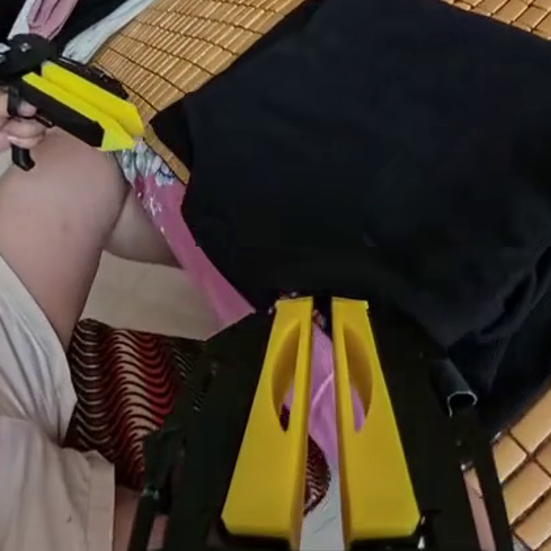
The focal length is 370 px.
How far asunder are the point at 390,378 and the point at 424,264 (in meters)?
0.133

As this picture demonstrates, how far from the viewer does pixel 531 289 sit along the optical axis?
16.3cm

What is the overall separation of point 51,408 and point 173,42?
484mm

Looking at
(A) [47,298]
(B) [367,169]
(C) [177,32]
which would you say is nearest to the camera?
(B) [367,169]

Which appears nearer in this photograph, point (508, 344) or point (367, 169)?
point (508, 344)

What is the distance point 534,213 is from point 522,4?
253mm

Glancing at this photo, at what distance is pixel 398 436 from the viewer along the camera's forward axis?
0.069 m

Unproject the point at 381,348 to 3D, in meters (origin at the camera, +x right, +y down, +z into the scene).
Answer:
(0.027, 0.019, 0.092)

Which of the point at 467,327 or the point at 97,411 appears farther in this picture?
the point at 97,411

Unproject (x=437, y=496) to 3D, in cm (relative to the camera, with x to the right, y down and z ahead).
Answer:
(2.9, 4.0, 5.5)

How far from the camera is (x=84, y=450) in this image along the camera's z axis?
1.012 ft

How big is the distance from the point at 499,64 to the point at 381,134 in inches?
4.61

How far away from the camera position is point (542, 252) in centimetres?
16.3

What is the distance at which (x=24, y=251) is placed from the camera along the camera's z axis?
0.338 metres

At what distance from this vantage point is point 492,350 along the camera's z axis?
169mm

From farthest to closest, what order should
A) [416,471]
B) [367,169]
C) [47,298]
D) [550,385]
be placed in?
[47,298], [367,169], [550,385], [416,471]

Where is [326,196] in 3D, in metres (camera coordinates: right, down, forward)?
(0.034, -0.056, 0.252)

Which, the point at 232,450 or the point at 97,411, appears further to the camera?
the point at 97,411

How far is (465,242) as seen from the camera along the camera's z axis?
0.623 ft

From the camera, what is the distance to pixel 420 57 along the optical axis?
260 millimetres

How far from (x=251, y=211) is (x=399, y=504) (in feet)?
0.803

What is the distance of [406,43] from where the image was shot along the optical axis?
0.887 feet

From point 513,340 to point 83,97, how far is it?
0.330 meters
